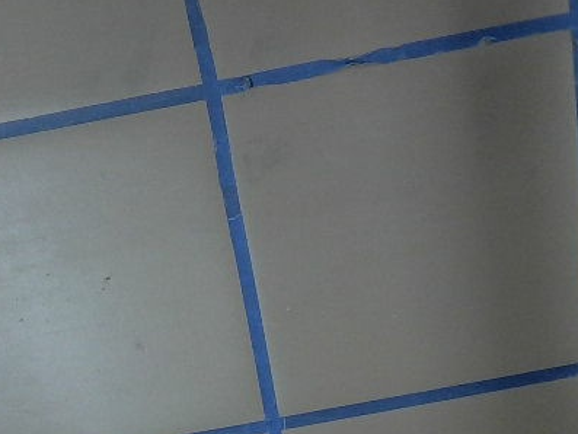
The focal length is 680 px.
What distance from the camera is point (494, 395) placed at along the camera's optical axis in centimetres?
49.7

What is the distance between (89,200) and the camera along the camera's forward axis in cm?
44.6

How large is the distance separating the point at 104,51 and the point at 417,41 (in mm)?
199

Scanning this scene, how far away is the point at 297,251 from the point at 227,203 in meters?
0.058

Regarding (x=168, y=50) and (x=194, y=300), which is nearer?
(x=168, y=50)

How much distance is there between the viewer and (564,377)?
0.499 meters

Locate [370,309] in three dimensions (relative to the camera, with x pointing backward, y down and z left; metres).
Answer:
(-0.477, 0.065, -0.057)

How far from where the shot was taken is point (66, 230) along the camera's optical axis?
1.470ft

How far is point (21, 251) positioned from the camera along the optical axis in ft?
1.468

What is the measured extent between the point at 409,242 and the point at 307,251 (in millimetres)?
70

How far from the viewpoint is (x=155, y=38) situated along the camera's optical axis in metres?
0.432

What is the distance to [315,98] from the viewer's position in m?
0.448

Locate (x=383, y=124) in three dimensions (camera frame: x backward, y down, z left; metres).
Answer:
(-0.455, -0.060, -0.062)

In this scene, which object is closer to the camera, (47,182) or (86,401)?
(47,182)

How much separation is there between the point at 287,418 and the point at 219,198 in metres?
0.169

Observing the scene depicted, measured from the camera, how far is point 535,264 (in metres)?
0.481

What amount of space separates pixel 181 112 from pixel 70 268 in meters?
0.130

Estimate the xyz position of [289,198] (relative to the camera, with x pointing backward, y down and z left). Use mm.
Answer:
(-458, -12, 0)

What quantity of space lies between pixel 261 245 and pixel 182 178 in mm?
70

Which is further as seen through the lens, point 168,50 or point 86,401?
point 86,401

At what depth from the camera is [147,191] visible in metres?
0.448
